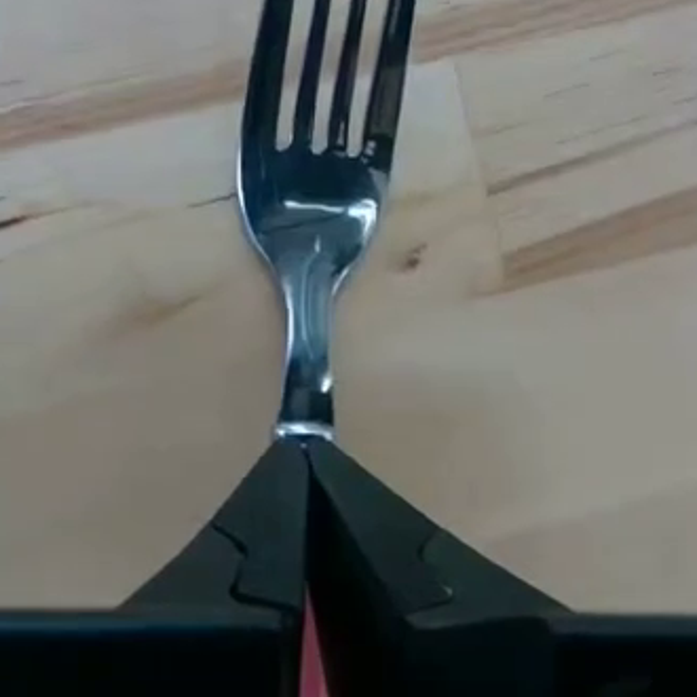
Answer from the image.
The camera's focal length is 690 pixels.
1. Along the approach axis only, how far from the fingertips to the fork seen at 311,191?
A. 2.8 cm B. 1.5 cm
B
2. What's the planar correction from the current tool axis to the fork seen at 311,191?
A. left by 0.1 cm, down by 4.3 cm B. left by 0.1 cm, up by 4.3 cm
B
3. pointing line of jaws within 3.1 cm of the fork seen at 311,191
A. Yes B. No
B
